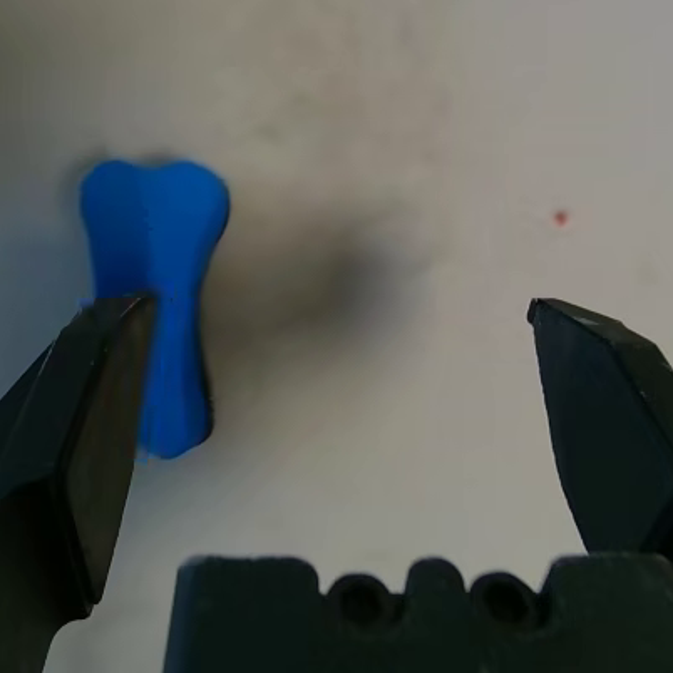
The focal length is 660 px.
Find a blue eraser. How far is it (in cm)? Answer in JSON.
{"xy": [153, 216], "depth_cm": 14.6}
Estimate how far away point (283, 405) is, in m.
0.162
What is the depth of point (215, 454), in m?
0.163
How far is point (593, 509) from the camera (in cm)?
9.8
